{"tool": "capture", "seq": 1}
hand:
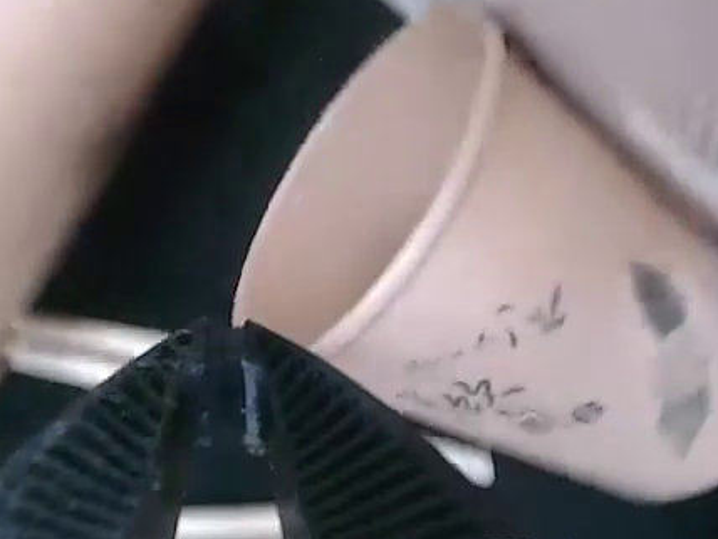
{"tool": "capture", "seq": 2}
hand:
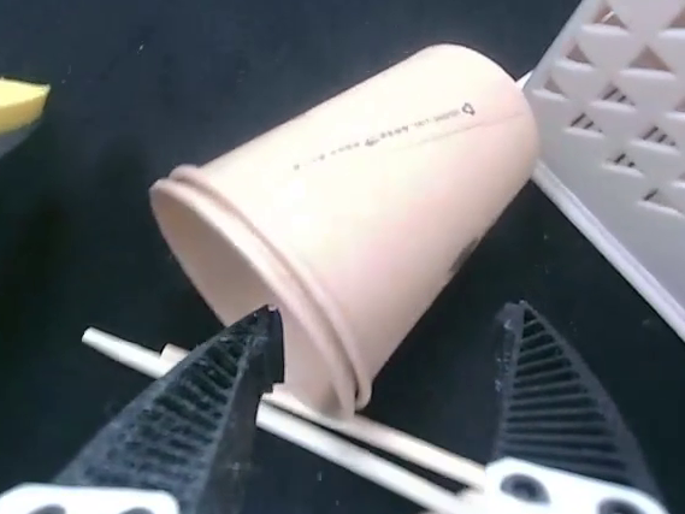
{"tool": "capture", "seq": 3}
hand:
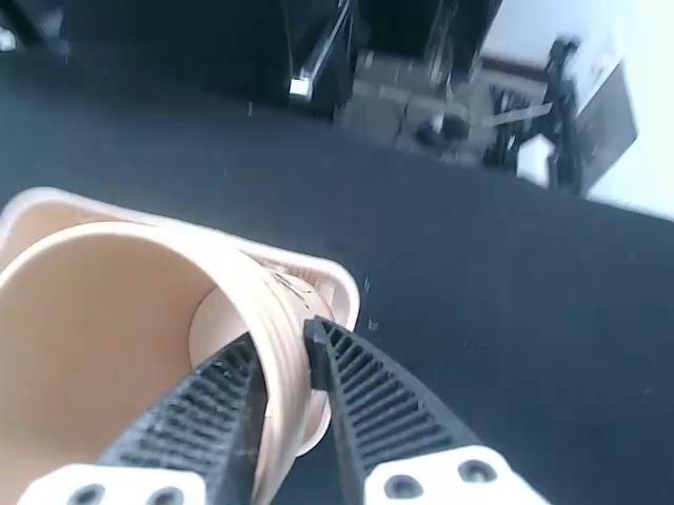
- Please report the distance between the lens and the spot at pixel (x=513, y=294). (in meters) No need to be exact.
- around 0.38 m
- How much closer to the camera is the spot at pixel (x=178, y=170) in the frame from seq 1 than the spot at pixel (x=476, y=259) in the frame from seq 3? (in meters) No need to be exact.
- 0.23 m
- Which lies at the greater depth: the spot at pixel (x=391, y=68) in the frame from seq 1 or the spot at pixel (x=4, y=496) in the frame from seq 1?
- the spot at pixel (x=391, y=68) in the frame from seq 1
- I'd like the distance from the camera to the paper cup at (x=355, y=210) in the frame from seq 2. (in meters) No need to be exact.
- around 0.12 m
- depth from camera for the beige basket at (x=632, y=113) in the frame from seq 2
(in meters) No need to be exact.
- around 0.16 m
